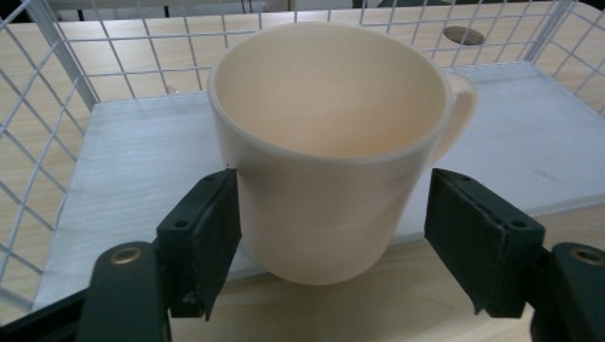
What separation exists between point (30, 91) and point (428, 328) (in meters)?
0.341

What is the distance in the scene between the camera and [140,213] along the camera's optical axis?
0.172 m

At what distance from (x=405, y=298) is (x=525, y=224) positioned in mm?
112

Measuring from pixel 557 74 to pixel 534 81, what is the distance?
5.7 cm

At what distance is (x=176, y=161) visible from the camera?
0.198m

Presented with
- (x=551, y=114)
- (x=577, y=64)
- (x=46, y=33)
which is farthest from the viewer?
(x=577, y=64)

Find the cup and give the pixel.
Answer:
(328, 143)

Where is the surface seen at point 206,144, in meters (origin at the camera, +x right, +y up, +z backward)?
(-0.065, 0.018, -0.208)

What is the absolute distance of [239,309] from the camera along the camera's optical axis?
6.17 inches

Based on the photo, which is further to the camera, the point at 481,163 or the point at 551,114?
the point at 551,114

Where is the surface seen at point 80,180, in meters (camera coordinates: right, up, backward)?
(-0.133, -0.005, -0.184)

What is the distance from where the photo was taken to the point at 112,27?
1.073ft

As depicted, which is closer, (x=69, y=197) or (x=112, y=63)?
(x=69, y=197)

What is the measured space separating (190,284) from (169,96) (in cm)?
20.6

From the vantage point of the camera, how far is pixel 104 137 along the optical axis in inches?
8.20

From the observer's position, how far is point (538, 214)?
197mm

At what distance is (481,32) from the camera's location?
0.362 meters

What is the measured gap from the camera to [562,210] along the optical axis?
0.661ft
